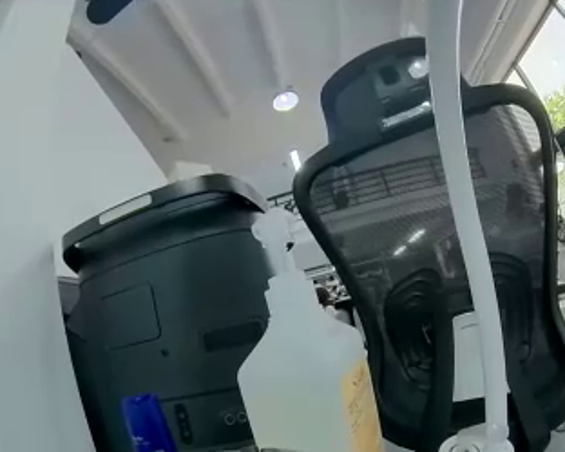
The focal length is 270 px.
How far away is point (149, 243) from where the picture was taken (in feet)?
1.83

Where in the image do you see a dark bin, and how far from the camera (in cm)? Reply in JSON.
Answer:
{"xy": [171, 326], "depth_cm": 50.2}

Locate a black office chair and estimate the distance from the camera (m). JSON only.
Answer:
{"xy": [453, 263], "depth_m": 0.498}

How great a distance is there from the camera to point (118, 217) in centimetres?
52.3

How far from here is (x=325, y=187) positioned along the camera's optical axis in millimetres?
575

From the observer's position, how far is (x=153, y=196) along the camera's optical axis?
0.53m

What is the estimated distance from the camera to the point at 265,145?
249.84 inches

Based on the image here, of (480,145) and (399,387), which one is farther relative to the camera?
(399,387)

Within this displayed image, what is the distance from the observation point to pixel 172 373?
1.546 ft

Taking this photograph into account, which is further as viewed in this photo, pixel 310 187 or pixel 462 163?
pixel 310 187

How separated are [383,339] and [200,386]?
412 millimetres

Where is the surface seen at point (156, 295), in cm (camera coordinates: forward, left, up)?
(52.4, 26.4, -13.6)

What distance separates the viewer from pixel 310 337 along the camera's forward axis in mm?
159

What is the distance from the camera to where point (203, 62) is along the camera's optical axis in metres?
5.17

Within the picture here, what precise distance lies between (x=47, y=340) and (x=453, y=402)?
2.692 ft

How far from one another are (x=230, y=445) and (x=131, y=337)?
0.32m

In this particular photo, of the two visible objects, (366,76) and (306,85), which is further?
(306,85)

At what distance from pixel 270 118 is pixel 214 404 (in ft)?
21.11

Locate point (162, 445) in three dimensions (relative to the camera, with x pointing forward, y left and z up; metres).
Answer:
(0.242, 0.149, -0.262)
